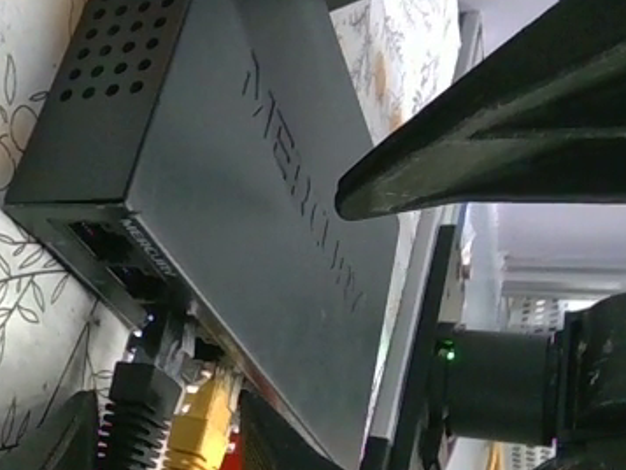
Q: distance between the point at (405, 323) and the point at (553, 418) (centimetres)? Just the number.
8.9
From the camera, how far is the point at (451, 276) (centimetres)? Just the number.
49.4
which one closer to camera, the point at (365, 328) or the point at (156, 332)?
point at (156, 332)
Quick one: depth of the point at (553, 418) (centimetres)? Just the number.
41.3
